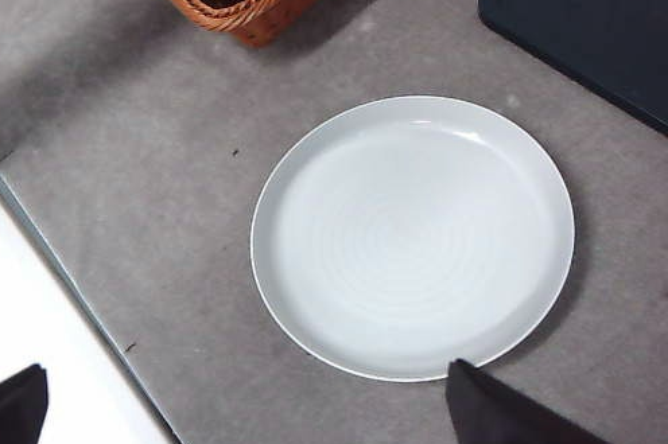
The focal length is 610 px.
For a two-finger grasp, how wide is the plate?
7.4 inches
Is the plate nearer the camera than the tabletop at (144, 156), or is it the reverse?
The plate
